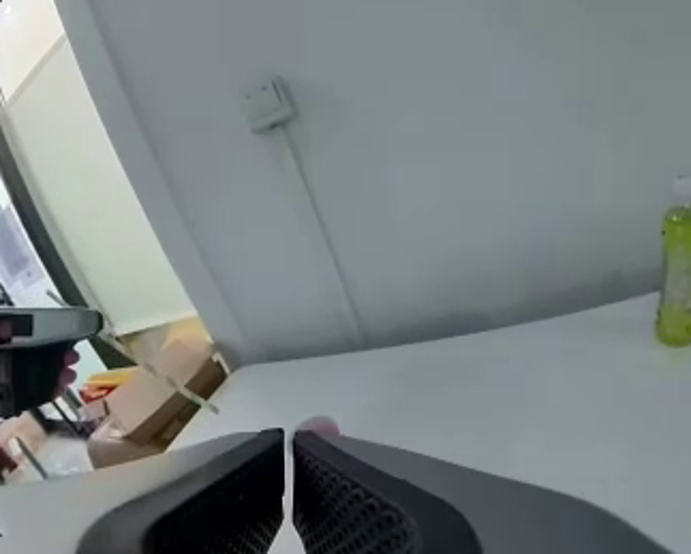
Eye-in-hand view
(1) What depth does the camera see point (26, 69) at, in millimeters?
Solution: 797mm
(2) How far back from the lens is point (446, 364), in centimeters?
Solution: 51.2cm
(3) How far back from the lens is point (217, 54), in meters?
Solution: 0.507m
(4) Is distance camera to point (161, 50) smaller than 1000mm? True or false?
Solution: true
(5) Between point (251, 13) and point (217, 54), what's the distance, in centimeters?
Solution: 10.0cm
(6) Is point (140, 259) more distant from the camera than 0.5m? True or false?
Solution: true
